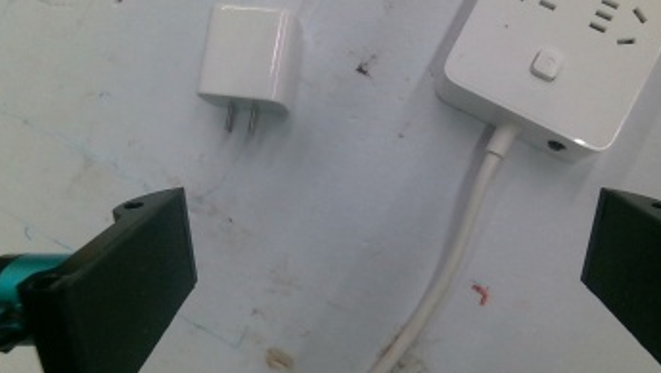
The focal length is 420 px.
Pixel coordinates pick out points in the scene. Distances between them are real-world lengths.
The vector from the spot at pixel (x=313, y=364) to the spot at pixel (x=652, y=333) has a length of 0.170 m.
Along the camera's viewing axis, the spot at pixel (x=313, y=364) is 0.217 m out.
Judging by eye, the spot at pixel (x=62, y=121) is 0.253 m from the camera.
